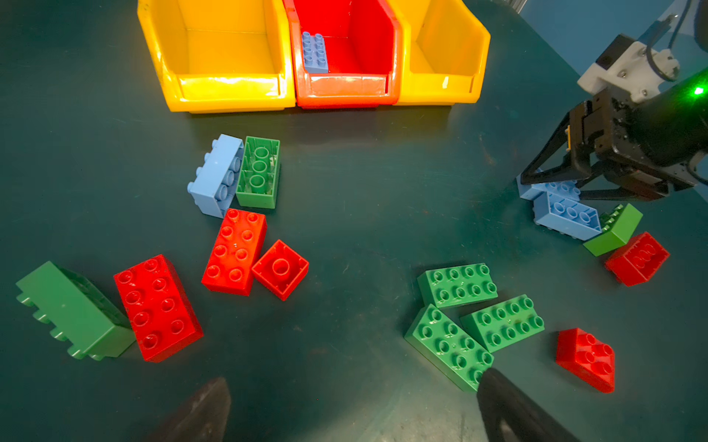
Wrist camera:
Which direction, right or left, is a sideways-moving arm going if it passes over the green brick located at (455, 353) before the green lego located at (70, 301)? -> left
A curtain drawn across the picture starting from the left side would cover which first, the green brick located at (455, 353) or the light blue lego located at (212, 189)? -> the light blue lego
Which border of the image, right or left, is nearer to the green lego located at (70, 301)? -> left
If a plan requires the light blue lego located at (212, 189) to be right of the gripper in the camera view, is that requirement met? -> no
